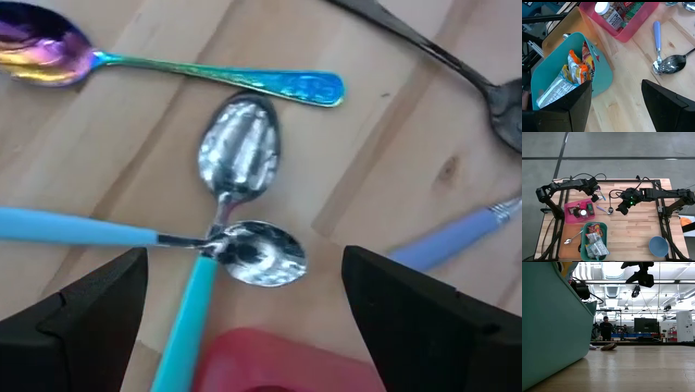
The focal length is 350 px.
1. Tell me the along-axis distance from the gripper's tips to the iridescent spoon at (135,60).
Approx. 3.4 in
2. Operator question: is the iridescent spoon at (135,60) to the gripper's left in this view?
Yep
3. Per the end effector's camera, does it need to go up or down to point at the iridescent spoon at (135,60)?
Up
